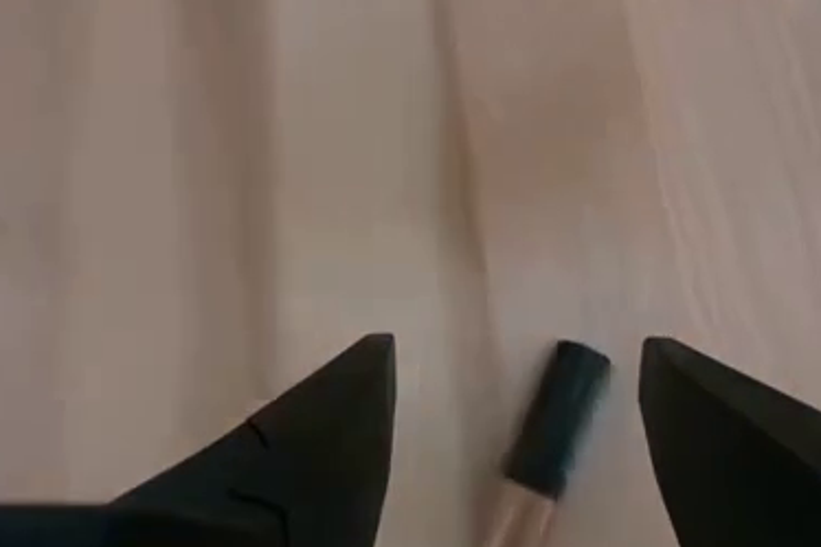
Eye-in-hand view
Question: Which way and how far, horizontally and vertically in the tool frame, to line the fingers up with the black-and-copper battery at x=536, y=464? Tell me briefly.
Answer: Move 0.6 centimetres right and 3.8 centimetres down.

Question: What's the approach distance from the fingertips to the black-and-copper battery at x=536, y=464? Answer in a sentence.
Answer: The forward distance from the fingertips along the gripper's axis to the black-and-copper battery at x=536, y=464 is 2.3 centimetres.

